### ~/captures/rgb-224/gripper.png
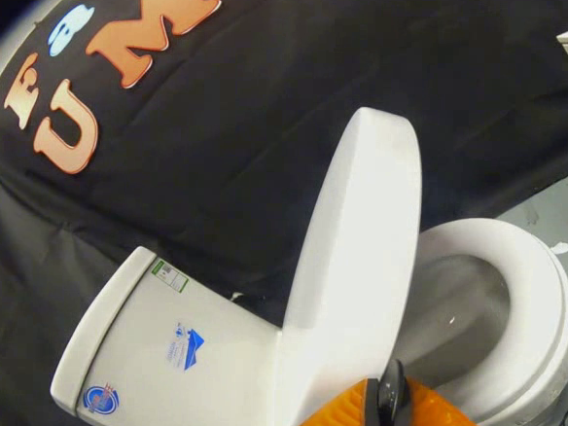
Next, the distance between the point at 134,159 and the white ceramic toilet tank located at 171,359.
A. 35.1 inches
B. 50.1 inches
A

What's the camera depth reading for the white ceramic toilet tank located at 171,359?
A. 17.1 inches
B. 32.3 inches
A

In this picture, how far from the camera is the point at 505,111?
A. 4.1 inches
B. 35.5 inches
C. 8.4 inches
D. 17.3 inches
B

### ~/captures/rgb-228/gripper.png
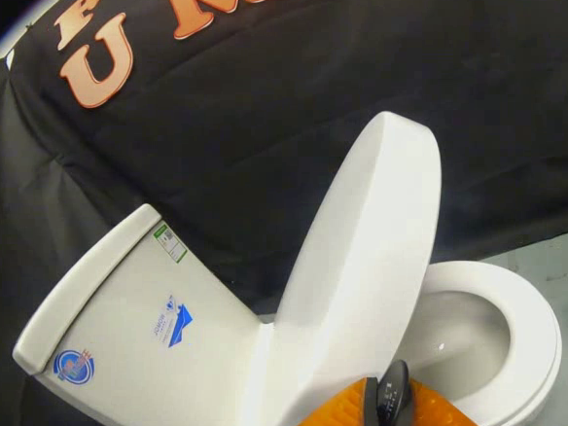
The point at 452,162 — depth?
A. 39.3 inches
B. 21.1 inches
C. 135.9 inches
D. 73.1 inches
A

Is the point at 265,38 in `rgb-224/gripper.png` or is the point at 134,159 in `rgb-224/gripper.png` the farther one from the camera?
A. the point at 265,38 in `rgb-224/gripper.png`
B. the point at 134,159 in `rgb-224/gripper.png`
B

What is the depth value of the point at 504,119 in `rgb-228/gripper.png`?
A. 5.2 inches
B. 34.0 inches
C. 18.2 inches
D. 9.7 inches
B

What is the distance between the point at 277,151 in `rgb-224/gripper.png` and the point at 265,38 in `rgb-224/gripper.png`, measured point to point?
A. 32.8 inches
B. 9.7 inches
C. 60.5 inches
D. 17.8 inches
D

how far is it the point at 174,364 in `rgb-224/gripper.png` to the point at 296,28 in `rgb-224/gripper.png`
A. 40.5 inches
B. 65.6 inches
A

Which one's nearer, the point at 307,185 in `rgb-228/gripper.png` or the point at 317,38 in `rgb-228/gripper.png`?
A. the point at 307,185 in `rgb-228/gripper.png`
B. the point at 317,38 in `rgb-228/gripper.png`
B

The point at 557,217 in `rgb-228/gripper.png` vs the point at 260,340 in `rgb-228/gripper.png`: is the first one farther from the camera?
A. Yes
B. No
A

